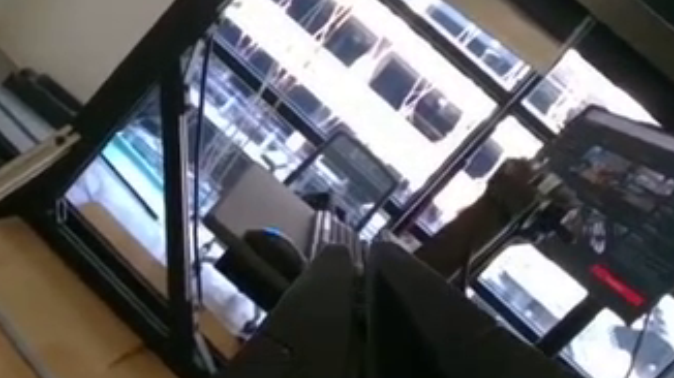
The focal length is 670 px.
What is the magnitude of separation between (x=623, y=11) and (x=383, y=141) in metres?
1.252

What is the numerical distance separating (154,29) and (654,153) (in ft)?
3.109

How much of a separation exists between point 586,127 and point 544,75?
75.63 inches

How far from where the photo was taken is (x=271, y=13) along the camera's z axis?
132.69 inches

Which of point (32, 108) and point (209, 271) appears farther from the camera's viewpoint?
point (32, 108)

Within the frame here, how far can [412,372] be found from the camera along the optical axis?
2.93 inches

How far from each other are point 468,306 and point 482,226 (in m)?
0.562

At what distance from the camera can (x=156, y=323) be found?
695 millimetres

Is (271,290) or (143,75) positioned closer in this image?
(143,75)

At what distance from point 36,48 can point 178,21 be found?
2.953m

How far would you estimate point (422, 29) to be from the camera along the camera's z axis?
3299 mm

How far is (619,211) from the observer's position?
3.975ft

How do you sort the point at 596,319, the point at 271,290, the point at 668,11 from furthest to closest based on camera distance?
the point at 668,11, the point at 596,319, the point at 271,290

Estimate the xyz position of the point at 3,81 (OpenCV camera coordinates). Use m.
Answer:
(-1.679, -0.539, 3.234)

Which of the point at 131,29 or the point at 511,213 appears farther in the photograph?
the point at 131,29

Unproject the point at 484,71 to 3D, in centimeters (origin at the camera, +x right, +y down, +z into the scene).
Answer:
(71.3, -57.7, 330.0)

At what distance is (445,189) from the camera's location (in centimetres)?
340.1

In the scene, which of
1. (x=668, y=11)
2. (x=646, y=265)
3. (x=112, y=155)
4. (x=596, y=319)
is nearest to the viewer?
(x=112, y=155)

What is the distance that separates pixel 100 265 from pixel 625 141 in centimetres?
102.6

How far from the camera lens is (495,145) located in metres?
3.346

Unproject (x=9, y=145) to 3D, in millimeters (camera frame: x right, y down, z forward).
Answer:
(-372, -49, 736)

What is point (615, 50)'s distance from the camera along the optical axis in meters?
3.207

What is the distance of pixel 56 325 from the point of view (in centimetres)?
58.9
